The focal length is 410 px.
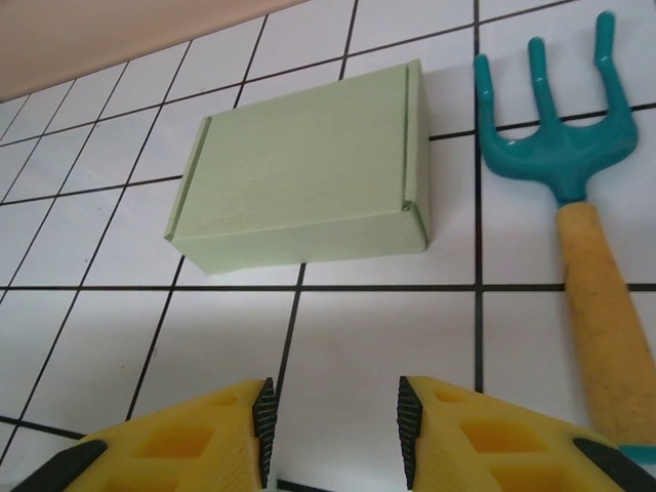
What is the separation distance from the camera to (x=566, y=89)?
228 mm

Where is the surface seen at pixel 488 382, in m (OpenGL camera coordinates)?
(0.070, -0.058, -0.176)

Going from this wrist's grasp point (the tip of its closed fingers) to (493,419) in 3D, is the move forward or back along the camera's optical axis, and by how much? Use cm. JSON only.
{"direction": "back", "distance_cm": 2.4}

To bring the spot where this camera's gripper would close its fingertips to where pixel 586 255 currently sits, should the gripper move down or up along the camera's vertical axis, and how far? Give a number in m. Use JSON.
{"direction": "up", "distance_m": 0.032}

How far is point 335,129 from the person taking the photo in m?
0.229

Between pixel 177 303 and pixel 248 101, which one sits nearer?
pixel 177 303

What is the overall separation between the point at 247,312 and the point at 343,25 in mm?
259

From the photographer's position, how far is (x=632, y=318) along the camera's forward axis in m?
0.149

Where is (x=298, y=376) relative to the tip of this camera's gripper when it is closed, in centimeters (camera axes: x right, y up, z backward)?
(-1.7, -3.2, -11.9)

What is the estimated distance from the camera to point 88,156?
41.7cm

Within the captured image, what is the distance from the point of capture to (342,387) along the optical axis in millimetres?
200

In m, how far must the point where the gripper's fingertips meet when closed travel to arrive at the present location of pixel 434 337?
0.113

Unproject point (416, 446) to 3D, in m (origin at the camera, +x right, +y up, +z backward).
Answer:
(0.018, -0.039, -0.080)

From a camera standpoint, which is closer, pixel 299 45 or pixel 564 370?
pixel 564 370

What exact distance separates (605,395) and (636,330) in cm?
2.7

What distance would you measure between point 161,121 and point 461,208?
30.8 centimetres

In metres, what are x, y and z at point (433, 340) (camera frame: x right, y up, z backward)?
(0.050, -0.043, -0.194)

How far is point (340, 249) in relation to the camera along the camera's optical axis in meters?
0.224

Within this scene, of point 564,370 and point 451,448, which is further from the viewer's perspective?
point 564,370

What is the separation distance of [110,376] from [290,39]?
0.314m

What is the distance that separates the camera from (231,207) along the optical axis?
0.766 feet

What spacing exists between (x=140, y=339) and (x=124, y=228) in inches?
4.36

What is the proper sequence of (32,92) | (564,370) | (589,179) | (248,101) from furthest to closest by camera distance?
(32,92) > (248,101) > (589,179) > (564,370)

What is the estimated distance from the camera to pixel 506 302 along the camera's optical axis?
188mm

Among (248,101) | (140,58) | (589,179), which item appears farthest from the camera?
(140,58)

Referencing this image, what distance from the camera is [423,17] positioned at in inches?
12.12

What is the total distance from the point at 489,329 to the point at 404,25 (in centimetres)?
24.7
